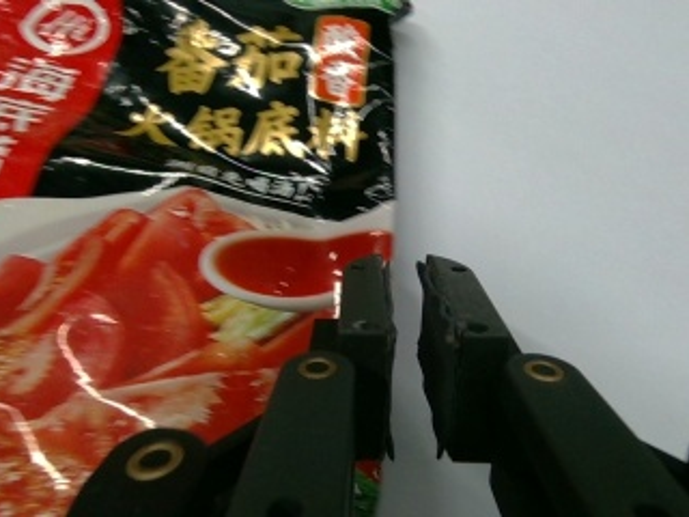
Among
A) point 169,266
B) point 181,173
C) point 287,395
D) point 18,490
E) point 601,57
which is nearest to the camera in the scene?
point 287,395

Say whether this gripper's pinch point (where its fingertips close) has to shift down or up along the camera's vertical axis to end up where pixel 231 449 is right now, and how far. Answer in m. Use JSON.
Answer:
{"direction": "down", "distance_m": 0.019}

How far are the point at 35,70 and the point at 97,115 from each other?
0.095ft

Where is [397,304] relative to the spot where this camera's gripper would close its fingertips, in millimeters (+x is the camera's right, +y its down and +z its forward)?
(3, 7, 20)

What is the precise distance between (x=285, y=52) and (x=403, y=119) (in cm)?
5.2

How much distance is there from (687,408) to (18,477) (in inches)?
6.36

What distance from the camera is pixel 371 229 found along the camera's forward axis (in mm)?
130

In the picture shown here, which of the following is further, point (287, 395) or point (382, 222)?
point (382, 222)

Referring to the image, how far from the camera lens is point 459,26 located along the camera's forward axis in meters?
0.210

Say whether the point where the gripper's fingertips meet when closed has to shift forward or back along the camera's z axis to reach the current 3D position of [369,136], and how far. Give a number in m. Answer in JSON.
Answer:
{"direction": "forward", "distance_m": 0.034}

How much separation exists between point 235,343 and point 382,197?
6.0 centimetres

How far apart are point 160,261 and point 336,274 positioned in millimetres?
43

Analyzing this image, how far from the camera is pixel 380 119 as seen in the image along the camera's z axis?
14.9 centimetres

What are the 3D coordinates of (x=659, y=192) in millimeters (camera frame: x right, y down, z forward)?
(114, -24, 165)

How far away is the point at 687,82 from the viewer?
0.194 metres

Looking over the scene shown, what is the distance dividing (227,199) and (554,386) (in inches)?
3.80

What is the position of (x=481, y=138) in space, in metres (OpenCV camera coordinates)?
(0.052, -0.045, 0.176)

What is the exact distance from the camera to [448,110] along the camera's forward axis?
183 millimetres

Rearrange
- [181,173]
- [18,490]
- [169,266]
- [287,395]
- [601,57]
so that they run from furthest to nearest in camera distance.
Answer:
[601,57] > [181,173] > [169,266] > [18,490] > [287,395]

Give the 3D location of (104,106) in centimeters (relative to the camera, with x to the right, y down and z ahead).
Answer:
(-7.6, -4.8, 14.9)

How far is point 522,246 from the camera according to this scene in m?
0.153

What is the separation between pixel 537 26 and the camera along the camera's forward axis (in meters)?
0.213

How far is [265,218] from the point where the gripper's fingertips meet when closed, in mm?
42

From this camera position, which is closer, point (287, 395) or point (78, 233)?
point (287, 395)

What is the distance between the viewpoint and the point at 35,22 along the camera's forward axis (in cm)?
16.2

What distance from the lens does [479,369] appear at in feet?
0.236

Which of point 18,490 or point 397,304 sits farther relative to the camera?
point 397,304
